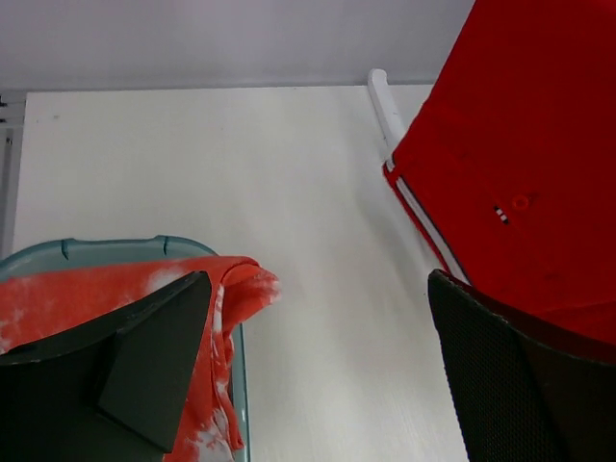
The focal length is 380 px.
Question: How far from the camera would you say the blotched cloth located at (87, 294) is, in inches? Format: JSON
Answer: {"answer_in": 12.9}

